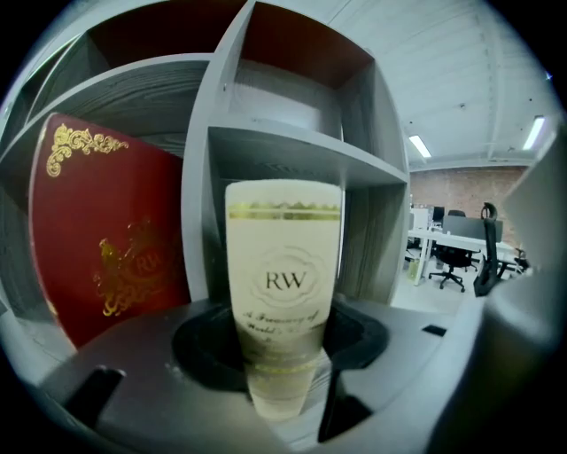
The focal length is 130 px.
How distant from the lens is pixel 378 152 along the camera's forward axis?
0.181 meters

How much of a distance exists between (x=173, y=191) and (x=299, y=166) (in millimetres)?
130

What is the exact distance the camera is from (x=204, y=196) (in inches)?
2.80

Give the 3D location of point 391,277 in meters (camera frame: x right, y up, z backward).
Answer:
(0.171, -0.081, -0.170)

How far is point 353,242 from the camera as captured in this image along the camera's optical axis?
0.246 metres

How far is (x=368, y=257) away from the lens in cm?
21.3

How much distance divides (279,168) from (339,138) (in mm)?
210

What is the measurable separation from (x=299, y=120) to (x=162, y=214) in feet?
0.868

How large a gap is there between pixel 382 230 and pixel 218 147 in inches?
9.56

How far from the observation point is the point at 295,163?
4.98 inches

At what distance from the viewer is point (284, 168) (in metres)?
0.144

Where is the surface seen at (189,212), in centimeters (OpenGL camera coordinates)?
(-5.0, 0.8, -6.3)

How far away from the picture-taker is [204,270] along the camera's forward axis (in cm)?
6.8

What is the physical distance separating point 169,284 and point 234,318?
0.087 meters

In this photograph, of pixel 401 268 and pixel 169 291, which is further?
pixel 401 268

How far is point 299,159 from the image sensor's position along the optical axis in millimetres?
114

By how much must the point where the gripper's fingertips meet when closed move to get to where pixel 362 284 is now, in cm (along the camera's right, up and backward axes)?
(14.3, -5.5, -11.1)

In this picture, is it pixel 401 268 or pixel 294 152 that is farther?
pixel 401 268

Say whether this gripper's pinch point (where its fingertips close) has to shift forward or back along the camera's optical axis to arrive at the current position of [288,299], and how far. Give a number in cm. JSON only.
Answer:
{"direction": "back", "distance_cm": 5.7}

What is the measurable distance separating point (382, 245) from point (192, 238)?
0.808ft

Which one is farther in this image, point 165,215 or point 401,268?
point 401,268

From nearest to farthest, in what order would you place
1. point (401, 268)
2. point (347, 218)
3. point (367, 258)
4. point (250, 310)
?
point (250, 310)
point (401, 268)
point (367, 258)
point (347, 218)

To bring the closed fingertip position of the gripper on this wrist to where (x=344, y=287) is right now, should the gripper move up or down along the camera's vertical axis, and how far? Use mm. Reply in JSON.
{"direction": "down", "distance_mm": 80}

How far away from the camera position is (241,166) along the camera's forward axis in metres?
0.133

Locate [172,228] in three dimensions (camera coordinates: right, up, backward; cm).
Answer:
(-10.6, -0.1, -10.7)

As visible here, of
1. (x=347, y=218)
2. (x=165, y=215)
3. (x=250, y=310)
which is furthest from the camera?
(x=347, y=218)

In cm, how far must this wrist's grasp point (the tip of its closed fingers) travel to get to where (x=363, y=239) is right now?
18.3
